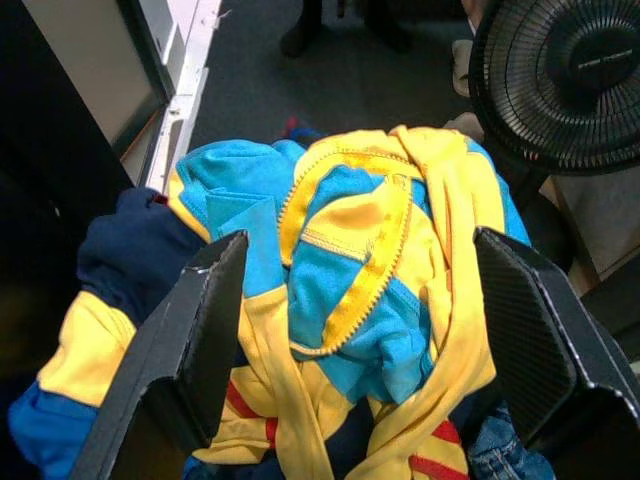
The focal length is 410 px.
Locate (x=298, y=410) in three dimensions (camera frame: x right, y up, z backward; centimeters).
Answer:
(-1.3, -9.5, -22.6)

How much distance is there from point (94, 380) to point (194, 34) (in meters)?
1.16

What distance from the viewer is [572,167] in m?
0.59

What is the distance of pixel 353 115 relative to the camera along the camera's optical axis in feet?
3.29

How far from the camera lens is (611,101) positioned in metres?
0.55

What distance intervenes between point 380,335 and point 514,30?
50.9 cm

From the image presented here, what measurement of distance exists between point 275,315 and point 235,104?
0.89 m

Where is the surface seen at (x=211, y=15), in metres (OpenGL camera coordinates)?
(-0.327, 0.669, -1.208)

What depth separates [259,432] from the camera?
254 millimetres

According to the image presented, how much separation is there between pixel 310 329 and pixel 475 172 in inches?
5.27

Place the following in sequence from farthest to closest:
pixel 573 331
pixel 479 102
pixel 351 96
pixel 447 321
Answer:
pixel 351 96 > pixel 479 102 > pixel 447 321 > pixel 573 331

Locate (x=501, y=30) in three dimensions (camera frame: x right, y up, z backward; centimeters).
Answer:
(23.7, 27.5, -53.0)

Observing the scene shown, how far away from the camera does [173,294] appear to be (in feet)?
0.26

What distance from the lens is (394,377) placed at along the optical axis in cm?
20.3

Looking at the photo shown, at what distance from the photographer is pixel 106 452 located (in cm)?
5.9

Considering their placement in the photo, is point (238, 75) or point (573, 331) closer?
point (573, 331)

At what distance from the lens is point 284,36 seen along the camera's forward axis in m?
1.13

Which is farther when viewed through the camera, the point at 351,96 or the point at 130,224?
the point at 351,96

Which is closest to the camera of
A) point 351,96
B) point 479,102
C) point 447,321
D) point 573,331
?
point 573,331

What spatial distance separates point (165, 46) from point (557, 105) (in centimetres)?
88.1

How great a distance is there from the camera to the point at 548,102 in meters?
0.57

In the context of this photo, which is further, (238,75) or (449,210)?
(238,75)

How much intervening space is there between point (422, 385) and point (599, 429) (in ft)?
0.48
